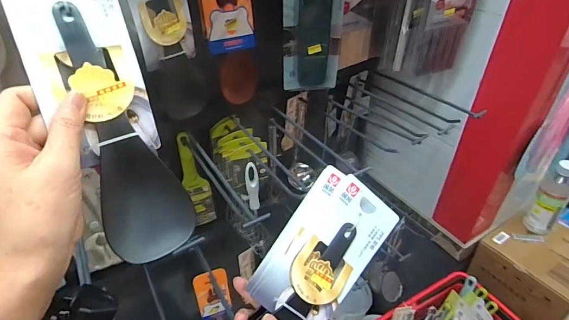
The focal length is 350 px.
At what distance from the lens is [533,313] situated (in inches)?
34.10

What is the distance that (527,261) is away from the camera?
858 mm

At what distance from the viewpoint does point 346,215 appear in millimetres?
360

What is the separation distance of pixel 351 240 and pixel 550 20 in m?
0.558

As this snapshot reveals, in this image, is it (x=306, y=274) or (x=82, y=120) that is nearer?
(x=82, y=120)

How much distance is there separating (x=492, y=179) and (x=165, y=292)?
1.030m

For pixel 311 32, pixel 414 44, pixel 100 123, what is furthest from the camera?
pixel 414 44

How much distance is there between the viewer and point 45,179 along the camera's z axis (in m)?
0.208

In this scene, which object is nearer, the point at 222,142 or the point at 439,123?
the point at 222,142

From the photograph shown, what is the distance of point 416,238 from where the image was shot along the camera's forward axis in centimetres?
101.3

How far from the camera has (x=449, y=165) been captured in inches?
33.84

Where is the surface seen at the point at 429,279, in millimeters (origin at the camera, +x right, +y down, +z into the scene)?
(423, 349, 1034)

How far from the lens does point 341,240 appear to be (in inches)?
13.90

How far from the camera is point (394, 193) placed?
3.407 feet

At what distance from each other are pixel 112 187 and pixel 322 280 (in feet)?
0.688

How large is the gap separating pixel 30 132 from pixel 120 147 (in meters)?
0.056

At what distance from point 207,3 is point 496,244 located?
87.7 cm

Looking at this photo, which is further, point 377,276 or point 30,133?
point 377,276

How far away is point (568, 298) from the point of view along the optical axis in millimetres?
774

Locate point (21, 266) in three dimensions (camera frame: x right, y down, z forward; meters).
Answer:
(-0.159, 0.064, 0.206)

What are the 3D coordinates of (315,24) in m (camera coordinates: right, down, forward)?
(0.050, -0.220, 0.564)

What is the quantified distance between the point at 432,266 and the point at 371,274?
0.595ft

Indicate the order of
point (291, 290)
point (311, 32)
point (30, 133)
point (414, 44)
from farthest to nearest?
point (414, 44)
point (311, 32)
point (291, 290)
point (30, 133)
